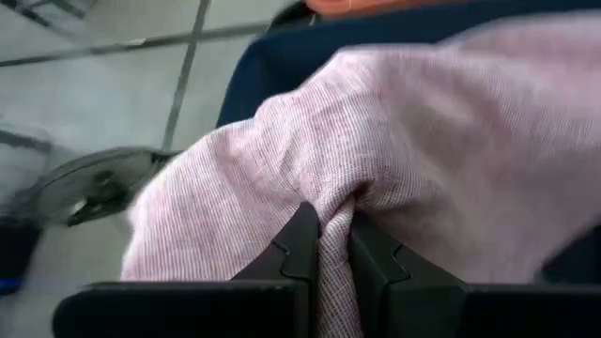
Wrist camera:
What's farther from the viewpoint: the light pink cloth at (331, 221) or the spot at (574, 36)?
spot at (574, 36)
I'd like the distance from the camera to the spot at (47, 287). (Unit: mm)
1920
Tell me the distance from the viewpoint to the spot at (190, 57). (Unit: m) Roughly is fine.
1.80
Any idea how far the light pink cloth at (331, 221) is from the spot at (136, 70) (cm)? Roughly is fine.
232
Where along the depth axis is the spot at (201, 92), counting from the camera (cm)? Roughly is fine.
169
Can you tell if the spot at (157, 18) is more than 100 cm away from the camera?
yes
